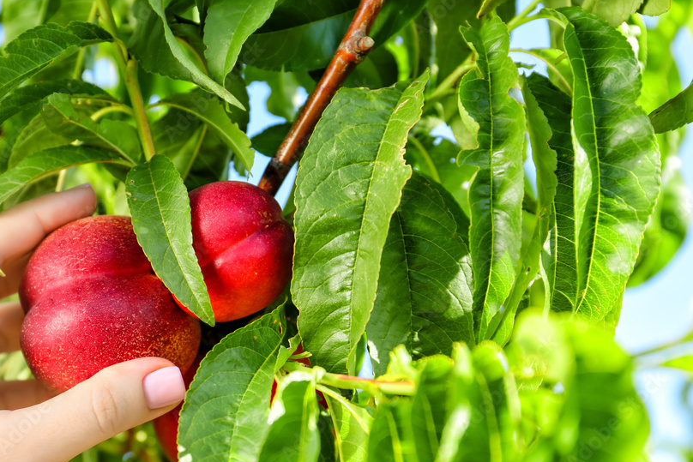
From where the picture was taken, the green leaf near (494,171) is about 238 mm away.
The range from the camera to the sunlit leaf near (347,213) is 245 mm.
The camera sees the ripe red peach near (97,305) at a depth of 271 mm.
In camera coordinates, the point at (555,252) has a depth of 247 mm.
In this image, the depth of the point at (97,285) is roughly 276 mm.
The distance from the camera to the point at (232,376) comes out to 245 mm.
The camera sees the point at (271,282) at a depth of 275 mm.
